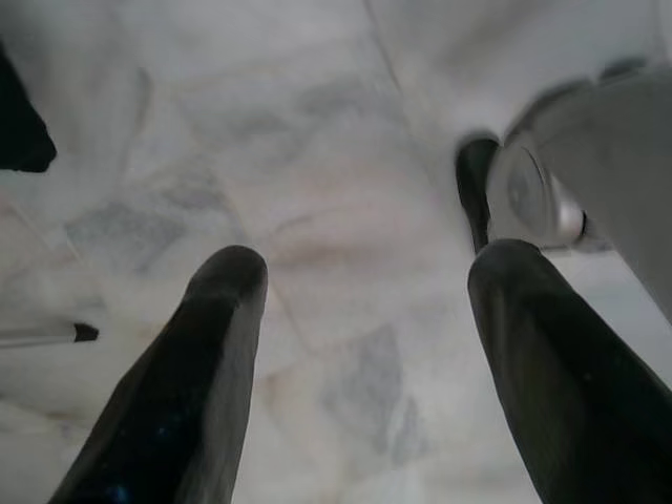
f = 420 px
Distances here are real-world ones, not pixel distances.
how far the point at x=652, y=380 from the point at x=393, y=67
54.0 cm

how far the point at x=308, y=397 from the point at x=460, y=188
39.2 cm

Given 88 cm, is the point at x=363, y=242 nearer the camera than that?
Yes

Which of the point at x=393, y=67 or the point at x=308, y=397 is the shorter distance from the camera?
The point at x=393, y=67

